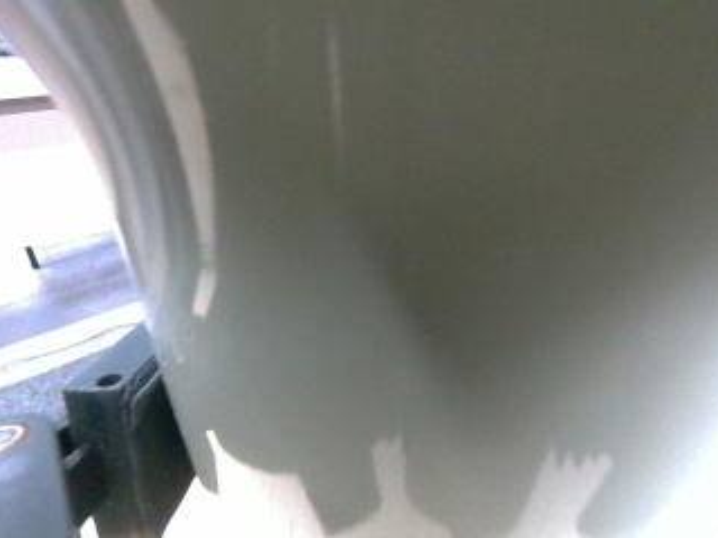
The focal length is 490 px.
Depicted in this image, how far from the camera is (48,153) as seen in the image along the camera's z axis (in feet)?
4.282

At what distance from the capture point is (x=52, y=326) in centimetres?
162.9

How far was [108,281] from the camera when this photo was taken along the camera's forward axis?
187.0cm

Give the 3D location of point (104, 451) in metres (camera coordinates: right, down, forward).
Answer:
(-0.034, 0.025, 0.068)

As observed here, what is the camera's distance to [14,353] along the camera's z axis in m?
1.517

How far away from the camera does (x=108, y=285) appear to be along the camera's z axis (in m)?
1.839

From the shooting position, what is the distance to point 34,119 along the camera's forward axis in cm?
125.8

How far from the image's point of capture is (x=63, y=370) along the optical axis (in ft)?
4.732

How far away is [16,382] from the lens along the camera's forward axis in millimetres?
1418

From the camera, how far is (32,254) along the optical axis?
203.2cm
